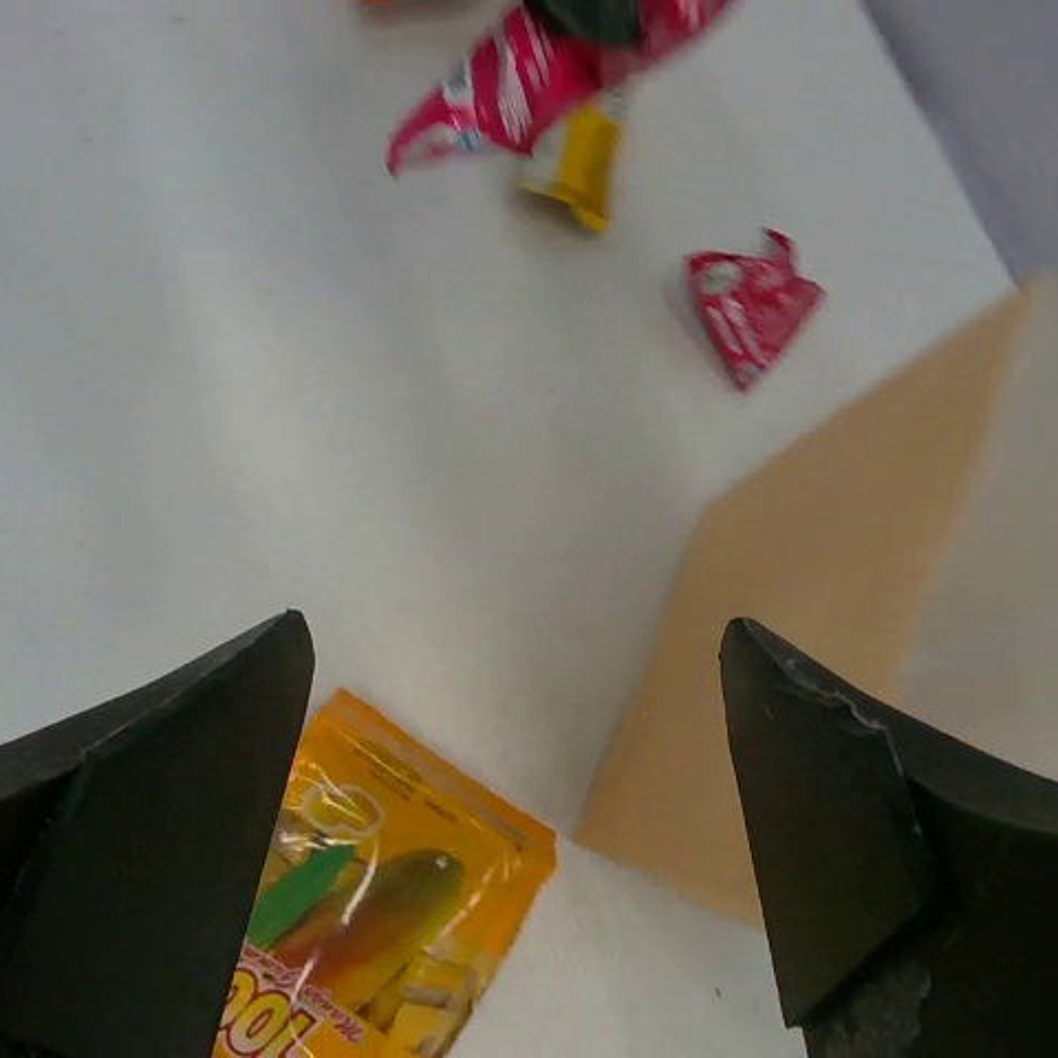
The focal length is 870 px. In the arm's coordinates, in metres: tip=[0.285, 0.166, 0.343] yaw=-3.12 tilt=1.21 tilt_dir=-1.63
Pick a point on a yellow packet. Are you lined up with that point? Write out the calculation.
Yellow packet: pixel (402, 871)
Where the gripper would land, going straight down: (411, 755)
Offset right in the picture ≈ -0.002 m
Offset up in the picture ≈ -0.051 m
Picture right, in the arm's axes = (cos(yaw), sin(yaw)) = (cos(-3.12), sin(-3.12)) = (-1.000, -0.022)
Picture up, in the arm's axes = (-sin(yaw), cos(yaw)) = (0.022, -1.000)
Move = offset right * picture right + offset up * picture up = -0.002 * (-1.000, -0.022) + (-0.051) * (0.022, -1.000) = (0.001, 0.051) m
Target = tip + move = (0.285, 0.166) + (0.001, 0.051) = (0.286, 0.217) m
Length of the move = sqrt(0.001^2 + 0.051^2) = 0.051 m
Lined up (within 0.02 m)? 0.051 >= 0.02, so no
